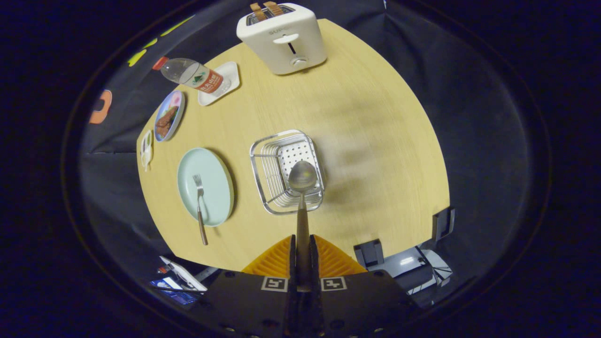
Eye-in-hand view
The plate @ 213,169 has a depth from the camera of 30.0cm.
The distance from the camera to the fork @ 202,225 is 28.2cm.
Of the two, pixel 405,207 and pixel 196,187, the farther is pixel 196,187.
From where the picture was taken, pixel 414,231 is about 22.8cm away.
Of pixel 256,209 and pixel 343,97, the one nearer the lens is pixel 343,97.
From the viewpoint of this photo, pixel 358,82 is 24.2cm away.
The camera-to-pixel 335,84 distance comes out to 25.0cm.
